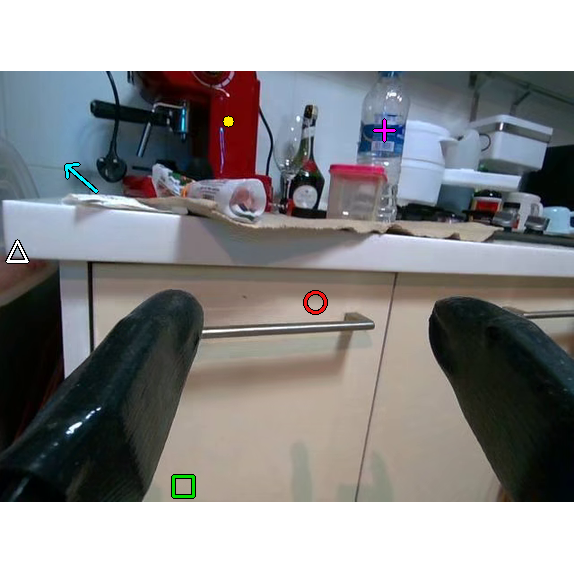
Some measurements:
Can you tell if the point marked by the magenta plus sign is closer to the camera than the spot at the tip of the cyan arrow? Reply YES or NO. YES
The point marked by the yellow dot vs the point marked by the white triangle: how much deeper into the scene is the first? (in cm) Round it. It's 39 cm farther away.
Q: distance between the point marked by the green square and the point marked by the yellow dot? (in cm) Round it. Around 56 cm.
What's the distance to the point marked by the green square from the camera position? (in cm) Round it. The depth is 35 cm.
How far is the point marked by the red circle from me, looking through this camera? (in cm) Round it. Somewhere near 36 cm.
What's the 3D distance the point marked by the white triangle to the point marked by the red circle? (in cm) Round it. 24 cm or so.
